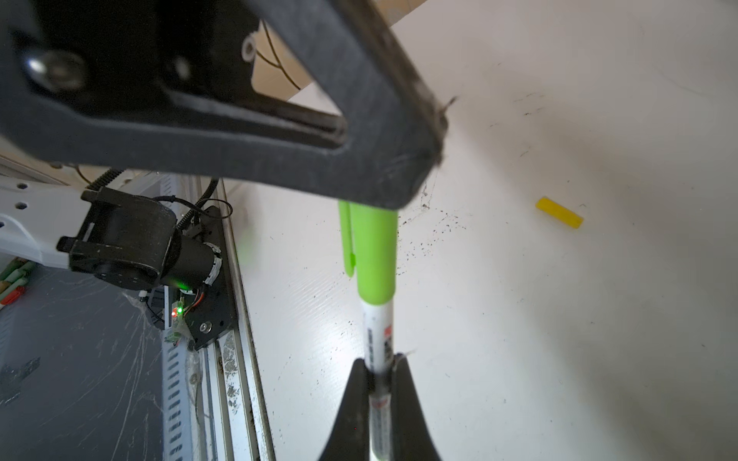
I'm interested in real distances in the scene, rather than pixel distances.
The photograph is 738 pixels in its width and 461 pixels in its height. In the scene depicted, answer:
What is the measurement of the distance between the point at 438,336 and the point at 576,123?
27.6 cm

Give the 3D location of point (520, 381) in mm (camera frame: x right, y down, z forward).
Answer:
(124, 128, 224)

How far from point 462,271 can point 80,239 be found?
1.185ft

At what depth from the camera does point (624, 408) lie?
19.9cm

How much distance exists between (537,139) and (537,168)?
1.55 inches

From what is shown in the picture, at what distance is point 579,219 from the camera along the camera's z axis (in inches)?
9.90

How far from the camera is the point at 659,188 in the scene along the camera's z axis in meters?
0.248

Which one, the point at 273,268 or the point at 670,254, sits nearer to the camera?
the point at 670,254

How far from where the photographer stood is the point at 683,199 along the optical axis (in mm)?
239

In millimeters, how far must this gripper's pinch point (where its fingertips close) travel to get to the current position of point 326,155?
79

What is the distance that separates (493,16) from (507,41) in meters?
0.065

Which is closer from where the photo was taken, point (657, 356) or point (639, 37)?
point (657, 356)

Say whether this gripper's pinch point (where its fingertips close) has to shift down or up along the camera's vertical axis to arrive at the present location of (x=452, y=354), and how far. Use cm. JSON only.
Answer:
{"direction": "down", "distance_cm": 6.7}

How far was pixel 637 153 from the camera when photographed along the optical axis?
0.876 feet

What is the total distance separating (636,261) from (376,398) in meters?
0.275

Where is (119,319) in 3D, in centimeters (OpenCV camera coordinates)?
(-39.7, 13.8, 39.5)

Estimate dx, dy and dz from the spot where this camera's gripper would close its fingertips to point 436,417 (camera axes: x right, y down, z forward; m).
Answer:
(0.054, 0.113, 0.138)

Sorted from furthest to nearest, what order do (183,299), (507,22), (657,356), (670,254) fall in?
(507,22) > (183,299) > (670,254) > (657,356)

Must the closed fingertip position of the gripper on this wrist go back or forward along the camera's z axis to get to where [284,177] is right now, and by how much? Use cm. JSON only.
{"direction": "back", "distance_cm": 4.5}

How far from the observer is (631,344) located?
21.2cm

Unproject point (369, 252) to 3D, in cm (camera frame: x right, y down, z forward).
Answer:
(-0.2, 0.6, 6.2)

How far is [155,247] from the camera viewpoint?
0.894 ft

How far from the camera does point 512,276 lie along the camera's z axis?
25.8 centimetres

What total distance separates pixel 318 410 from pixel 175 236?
0.852ft

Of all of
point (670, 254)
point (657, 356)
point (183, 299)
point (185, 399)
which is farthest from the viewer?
point (183, 299)

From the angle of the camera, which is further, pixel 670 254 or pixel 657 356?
pixel 670 254

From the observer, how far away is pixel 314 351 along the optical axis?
29.1 centimetres
